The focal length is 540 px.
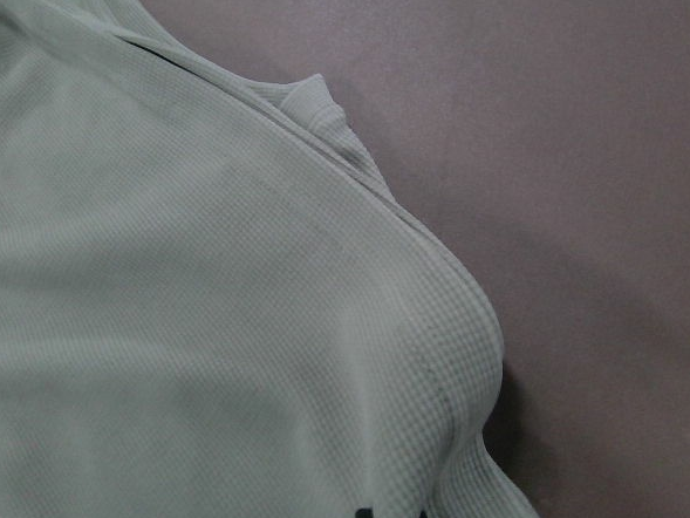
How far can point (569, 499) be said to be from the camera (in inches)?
6.45

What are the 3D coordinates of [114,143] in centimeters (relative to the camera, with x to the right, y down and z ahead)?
(-10.8, -5.4, 25.3)

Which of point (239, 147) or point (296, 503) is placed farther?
point (239, 147)

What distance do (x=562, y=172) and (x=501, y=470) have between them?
10.0 cm

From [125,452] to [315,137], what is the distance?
0.476 feet

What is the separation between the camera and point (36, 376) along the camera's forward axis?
0.771 ft

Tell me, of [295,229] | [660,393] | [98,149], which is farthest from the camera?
[98,149]

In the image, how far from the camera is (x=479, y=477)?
0.538ft

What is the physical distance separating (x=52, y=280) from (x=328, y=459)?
0.153 metres

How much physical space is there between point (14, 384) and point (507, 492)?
0.208 metres

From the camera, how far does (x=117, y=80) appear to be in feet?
0.860

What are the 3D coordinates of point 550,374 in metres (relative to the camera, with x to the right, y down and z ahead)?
(0.065, 0.037, 0.173)

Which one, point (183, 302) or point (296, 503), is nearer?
point (296, 503)

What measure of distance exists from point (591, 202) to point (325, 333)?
102 millimetres

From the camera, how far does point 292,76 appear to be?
9.11 inches

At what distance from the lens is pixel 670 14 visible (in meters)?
0.188

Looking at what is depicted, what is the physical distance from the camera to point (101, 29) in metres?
0.262

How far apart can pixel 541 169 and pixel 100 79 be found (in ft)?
0.699

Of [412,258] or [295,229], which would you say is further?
[295,229]

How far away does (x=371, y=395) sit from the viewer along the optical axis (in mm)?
165

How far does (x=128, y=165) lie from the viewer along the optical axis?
0.811 feet

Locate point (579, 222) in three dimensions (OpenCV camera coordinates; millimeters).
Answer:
(78, -12, 180)

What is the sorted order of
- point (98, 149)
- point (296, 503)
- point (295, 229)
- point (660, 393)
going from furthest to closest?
point (98, 149) → point (295, 229) → point (296, 503) → point (660, 393)
